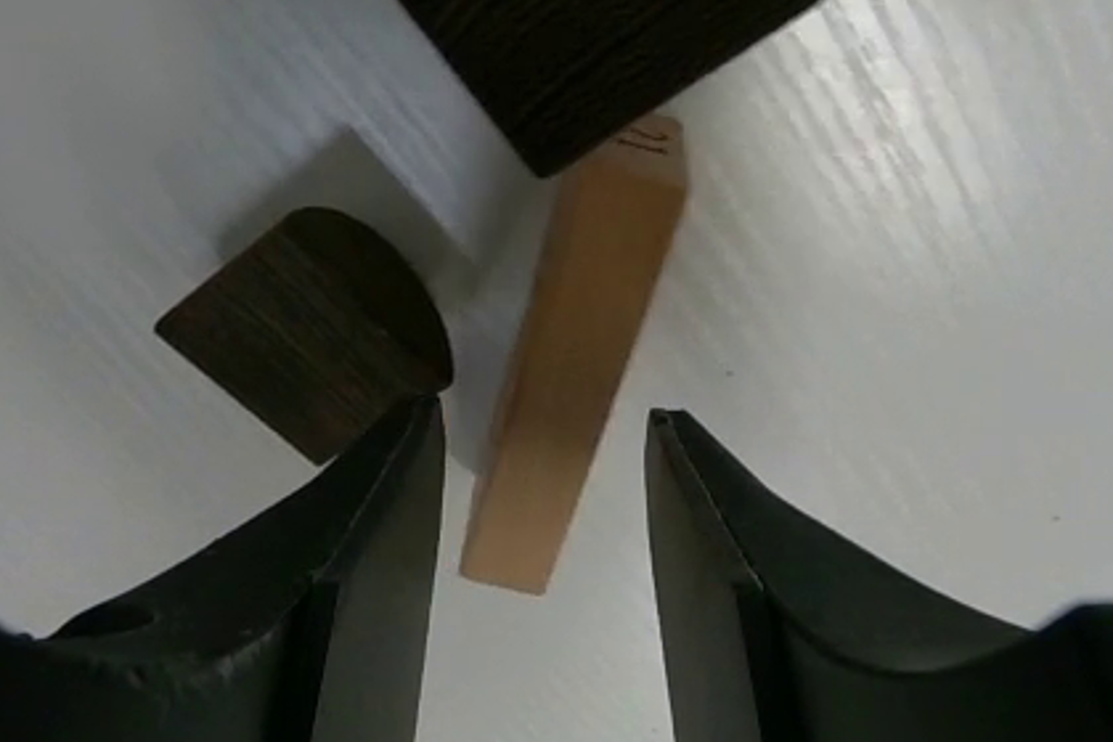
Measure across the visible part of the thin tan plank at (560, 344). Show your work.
Actual size ≈ 1.5 cm
Opposite edges: (521, 330), (626, 368)
Size in the image = √((626 − 521)² + (368 − 330)²) = 112 px
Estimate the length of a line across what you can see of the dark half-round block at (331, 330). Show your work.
Actual size ≈ 3.3 cm
Opposite edges: (242, 405), (409, 266)
Size in the image = √((409 − 242)² + (405 − 266)²) = 217 px
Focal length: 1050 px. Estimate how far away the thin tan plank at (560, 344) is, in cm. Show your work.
Distance from the camera = focal length × actual size ÷ size in the image = 1050 × 1.5 ÷ 112 = 14.1 cm
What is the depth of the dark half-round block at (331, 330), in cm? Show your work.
Distance from the camera = focal length × actual size ÷ size in the image = 1050 × 3.3 ÷ 217 = 16.0 cm
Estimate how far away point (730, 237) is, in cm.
16.0
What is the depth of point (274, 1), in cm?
14.7
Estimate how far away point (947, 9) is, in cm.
14.2
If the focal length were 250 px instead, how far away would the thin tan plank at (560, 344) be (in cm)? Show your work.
Distance from the camera = focal length × actual size ÷ size in the image = 250 × 1.5 ÷ 112 = 3.3 cm
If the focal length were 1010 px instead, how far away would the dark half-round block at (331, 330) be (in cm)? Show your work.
Distance from the camera = focal length × actual size ÷ size in the image = 1010 × 3.3 ÷ 217 = 15.4 cm
